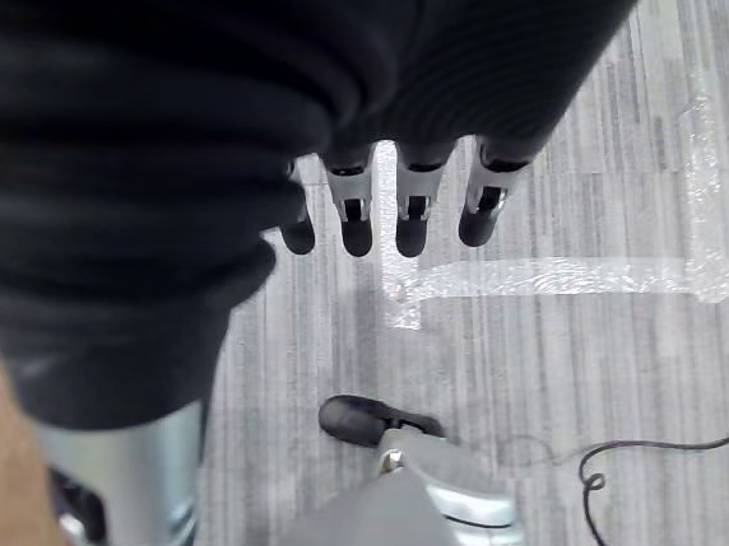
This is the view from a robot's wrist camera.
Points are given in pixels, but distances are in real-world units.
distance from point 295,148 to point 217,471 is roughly 0.639 metres
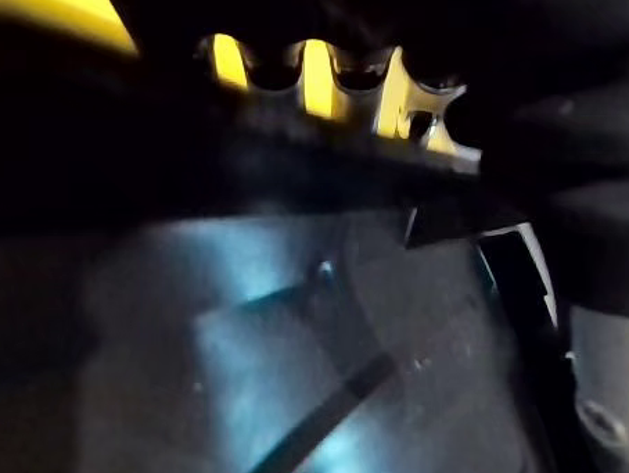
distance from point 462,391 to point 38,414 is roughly 0.138 metres
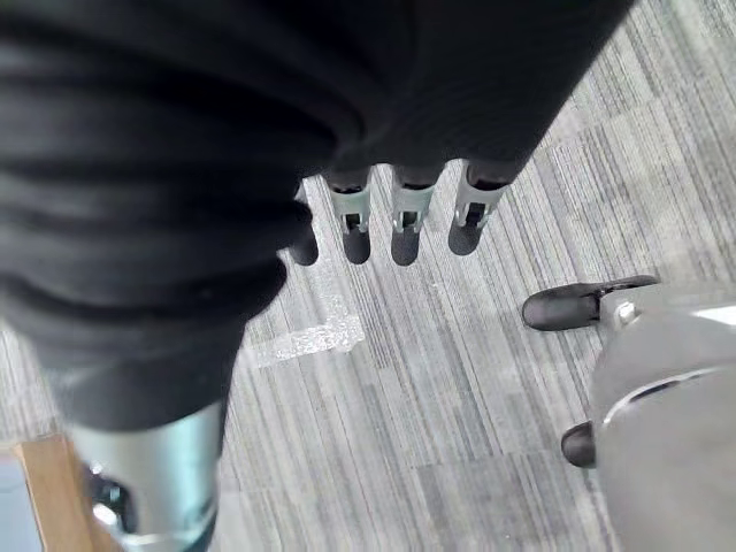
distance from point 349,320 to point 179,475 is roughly 0.628 metres
